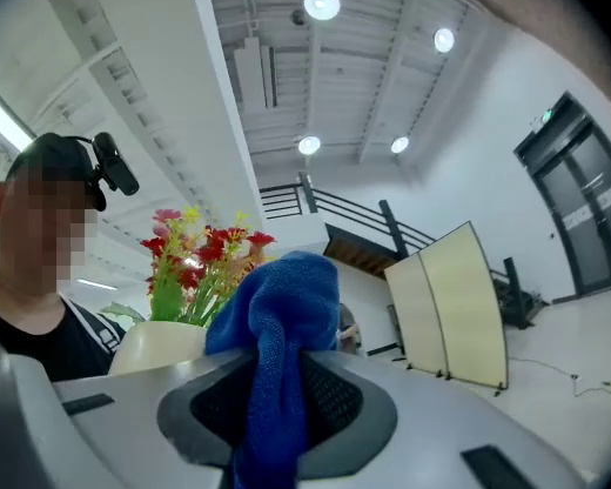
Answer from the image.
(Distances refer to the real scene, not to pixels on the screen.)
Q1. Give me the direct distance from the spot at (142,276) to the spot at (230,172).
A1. 4.67m

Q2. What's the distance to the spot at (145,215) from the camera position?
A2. 1.99m

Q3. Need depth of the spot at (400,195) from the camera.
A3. 5.62m

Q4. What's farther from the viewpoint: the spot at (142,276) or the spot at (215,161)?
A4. the spot at (142,276)

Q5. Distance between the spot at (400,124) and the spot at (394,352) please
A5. 6.76m

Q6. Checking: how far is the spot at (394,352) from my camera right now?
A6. 4.01m

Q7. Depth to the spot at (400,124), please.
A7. 5.00m

